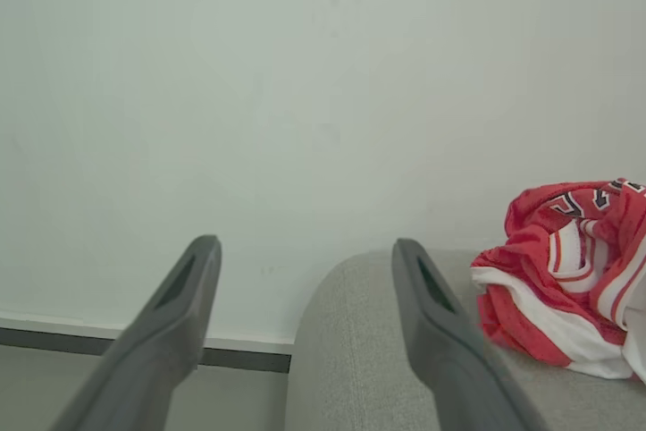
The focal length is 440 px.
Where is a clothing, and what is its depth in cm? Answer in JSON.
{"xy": [597, 278], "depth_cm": 31.5}
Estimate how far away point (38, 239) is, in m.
0.632
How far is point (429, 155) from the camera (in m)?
0.582
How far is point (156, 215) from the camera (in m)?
0.617
